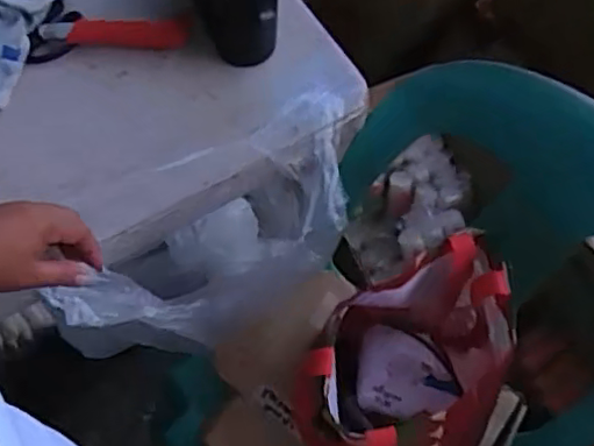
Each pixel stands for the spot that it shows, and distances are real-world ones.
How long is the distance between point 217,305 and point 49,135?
0.740 ft

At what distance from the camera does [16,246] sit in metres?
0.495

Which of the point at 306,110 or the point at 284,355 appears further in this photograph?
the point at 284,355

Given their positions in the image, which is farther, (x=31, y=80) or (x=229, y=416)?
(x=229, y=416)

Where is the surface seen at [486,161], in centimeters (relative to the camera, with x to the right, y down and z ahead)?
(30.3, -10.0, 118.7)

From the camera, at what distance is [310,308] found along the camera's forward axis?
88.1 centimetres

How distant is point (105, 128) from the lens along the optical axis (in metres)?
0.647

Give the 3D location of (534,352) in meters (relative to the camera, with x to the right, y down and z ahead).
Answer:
(0.383, 0.211, 1.203)

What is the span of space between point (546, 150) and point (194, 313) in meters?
0.378

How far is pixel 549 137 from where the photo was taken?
712mm

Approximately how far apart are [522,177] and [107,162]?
423 millimetres

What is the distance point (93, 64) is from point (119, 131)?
0.083 meters

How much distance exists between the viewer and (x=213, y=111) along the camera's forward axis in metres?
0.670

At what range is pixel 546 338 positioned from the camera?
119.2 centimetres

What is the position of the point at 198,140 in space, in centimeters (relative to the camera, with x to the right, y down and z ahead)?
(-9.3, -7.7, 65.4)

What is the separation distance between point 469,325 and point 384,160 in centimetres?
20.4

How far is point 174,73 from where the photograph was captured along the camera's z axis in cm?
68.7

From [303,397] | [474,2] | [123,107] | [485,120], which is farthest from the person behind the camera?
[474,2]

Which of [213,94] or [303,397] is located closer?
[213,94]

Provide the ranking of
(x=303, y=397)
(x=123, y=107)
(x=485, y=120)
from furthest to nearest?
(x=303, y=397), (x=485, y=120), (x=123, y=107)

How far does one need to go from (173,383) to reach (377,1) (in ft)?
2.836

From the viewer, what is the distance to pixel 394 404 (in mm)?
720

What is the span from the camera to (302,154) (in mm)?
681
